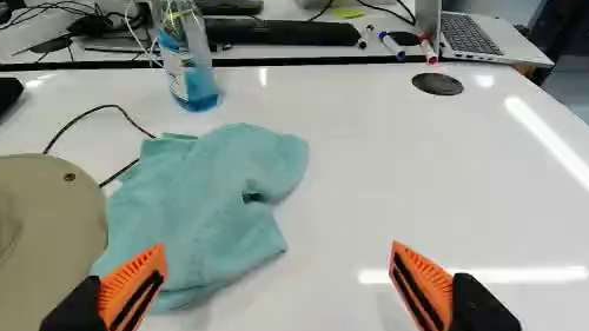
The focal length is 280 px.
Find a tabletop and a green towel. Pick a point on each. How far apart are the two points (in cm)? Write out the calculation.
Tabletop: at (369, 191), depth: about 33.3 cm
Green towel: at (211, 204), depth: about 26.9 cm
Difference across the image: about 17.3 cm
Depth difference = 33.3 - 26.9 = 6.4 cm
Distance = sqrt(difference across the image^2 + depth difference^2) = sqrt(17.3^2 + 6.4^2) = 18.4 cm
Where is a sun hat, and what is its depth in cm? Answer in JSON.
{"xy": [30, 249], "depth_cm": 25.7}
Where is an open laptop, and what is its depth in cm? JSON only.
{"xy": [482, 35], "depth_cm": 65.9}
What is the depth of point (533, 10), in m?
2.373
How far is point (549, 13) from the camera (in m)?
2.337
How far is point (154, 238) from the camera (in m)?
0.262
